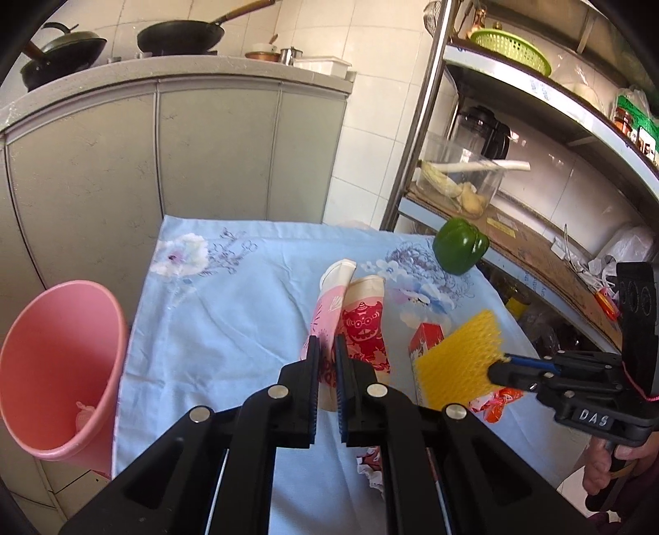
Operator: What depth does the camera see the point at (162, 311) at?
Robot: approx. 0.225 metres
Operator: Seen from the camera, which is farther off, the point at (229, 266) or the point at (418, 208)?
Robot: the point at (418, 208)
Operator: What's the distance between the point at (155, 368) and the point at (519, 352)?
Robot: approx. 0.439 metres
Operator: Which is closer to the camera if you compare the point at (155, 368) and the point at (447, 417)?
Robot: the point at (447, 417)
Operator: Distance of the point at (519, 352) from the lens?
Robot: approx. 0.277 metres
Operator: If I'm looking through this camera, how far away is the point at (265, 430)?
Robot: approx. 0.062 metres
